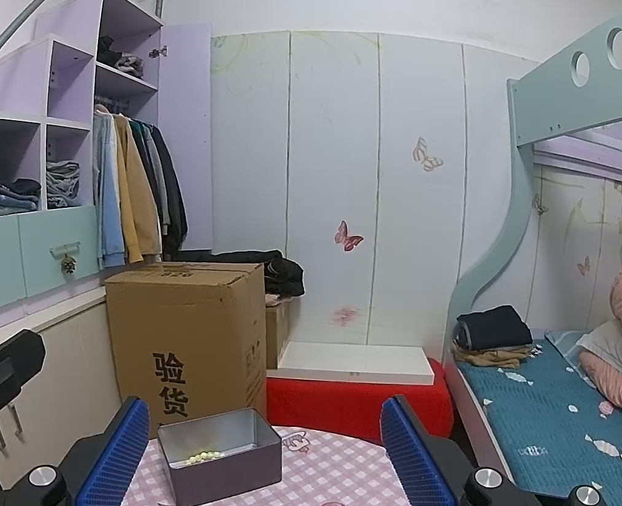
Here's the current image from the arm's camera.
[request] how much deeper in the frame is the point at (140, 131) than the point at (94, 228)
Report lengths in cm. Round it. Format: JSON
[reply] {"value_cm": 22}
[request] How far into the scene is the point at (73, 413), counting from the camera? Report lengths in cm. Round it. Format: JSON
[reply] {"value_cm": 89}
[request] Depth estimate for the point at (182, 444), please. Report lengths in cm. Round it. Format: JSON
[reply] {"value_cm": 45}
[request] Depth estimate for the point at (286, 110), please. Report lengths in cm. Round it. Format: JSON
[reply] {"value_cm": 165}
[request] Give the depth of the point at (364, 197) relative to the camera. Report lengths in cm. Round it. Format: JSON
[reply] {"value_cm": 167}
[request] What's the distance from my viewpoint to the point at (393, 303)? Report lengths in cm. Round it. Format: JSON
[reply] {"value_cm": 172}
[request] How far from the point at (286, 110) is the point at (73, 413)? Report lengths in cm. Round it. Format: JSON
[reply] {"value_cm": 148}
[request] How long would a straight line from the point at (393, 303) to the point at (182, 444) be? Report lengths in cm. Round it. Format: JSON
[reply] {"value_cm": 139}
